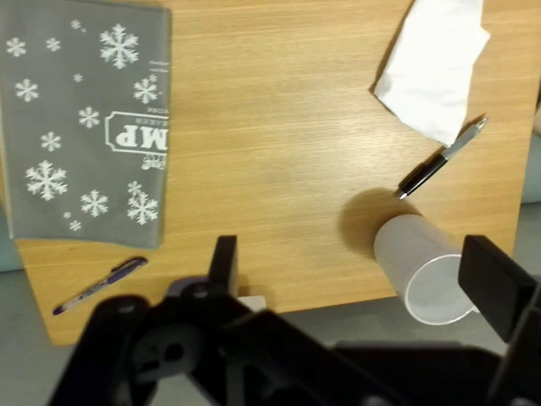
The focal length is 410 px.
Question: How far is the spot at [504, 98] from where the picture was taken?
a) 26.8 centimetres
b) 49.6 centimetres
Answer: b

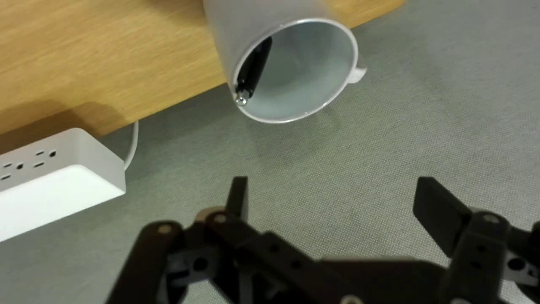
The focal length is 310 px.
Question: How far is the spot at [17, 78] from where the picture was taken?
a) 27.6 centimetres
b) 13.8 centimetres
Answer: a

